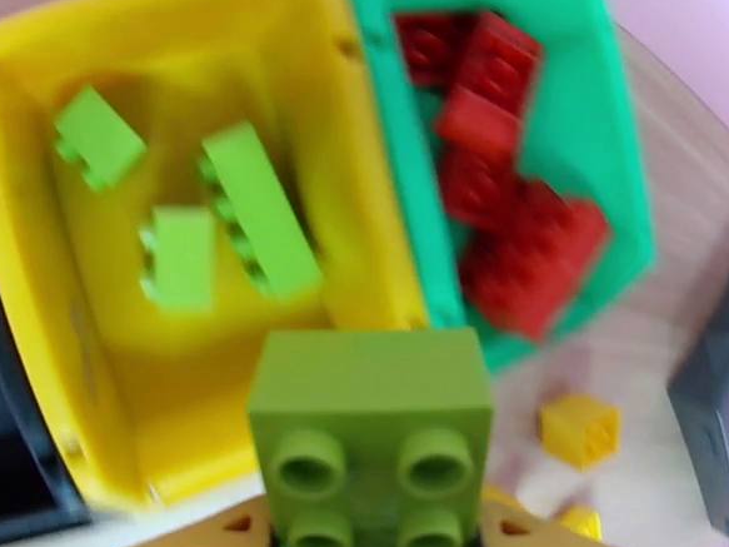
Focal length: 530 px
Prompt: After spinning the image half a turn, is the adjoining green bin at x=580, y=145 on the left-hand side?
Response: Yes

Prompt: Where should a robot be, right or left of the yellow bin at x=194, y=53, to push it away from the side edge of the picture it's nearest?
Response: Left

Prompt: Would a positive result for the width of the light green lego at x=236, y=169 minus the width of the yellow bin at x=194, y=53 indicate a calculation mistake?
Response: Yes

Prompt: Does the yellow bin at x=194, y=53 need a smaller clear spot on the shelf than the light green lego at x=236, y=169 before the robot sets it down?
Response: No

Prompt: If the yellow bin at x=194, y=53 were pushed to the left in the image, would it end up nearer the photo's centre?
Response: No

